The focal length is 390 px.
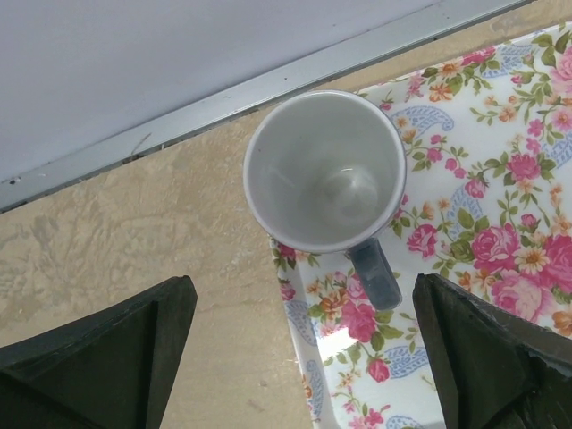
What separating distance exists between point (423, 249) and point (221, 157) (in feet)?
0.49

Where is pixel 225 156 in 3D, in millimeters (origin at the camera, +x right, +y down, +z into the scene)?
(-41, -40, 274)

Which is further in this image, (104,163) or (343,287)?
(104,163)

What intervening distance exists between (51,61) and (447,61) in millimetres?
231

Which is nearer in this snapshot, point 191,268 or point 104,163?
point 191,268

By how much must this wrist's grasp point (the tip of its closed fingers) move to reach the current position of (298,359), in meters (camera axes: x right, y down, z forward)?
(0.000, 0.059, 0.078)

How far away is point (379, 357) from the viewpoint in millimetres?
226

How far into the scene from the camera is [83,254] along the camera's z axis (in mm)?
299

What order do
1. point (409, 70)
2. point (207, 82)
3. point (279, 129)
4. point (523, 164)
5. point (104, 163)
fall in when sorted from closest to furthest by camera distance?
point (279, 129) → point (523, 164) → point (409, 70) → point (207, 82) → point (104, 163)

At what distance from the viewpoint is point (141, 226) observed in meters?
0.29

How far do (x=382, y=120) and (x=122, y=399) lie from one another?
129 millimetres

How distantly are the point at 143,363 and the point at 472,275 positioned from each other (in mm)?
181

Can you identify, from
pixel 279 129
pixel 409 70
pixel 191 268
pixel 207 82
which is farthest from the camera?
pixel 207 82

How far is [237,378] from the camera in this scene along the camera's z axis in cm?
25.4

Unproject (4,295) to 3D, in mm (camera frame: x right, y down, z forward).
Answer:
(-216, 62, 316)

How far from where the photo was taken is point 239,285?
26.0 centimetres

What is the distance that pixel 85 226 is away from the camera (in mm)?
301

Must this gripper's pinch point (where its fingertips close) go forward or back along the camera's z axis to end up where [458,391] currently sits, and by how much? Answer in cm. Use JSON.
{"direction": "back", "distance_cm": 4.6}

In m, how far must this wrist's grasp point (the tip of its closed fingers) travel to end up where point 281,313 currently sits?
0.11

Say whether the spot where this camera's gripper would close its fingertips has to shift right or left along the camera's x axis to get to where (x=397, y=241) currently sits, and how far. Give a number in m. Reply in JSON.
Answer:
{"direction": "right", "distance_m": 0.060}

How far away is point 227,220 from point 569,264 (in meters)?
0.21

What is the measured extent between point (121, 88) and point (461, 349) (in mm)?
267

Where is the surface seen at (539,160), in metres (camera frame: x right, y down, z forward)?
(0.148, -0.032, 0.210)

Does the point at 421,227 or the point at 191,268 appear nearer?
the point at 421,227

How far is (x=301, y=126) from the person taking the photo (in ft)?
0.56

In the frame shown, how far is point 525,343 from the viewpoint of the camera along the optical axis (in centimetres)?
7.3

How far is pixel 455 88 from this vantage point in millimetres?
230
